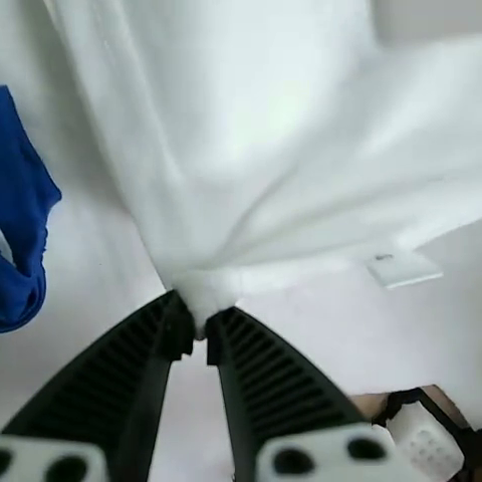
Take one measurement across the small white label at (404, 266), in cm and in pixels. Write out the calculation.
True size: about 2.7 cm
Endpoints: (372, 274), (431, 261)
Apparent size = sqrt((431 - 372)^2 + (274 - 261)^2) = 60 px
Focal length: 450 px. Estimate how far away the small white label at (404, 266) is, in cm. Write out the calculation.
Distance = focal length * true size / apparent size = 450 * 2.7 / 60 = 20.2 cm
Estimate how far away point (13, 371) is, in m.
0.218
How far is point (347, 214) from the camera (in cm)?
17.3
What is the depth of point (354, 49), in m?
0.156
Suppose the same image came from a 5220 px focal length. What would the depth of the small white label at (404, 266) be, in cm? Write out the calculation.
Distance = focal length * true size / apparent size = 5220 * 2.7 / 60 = 234.9 cm
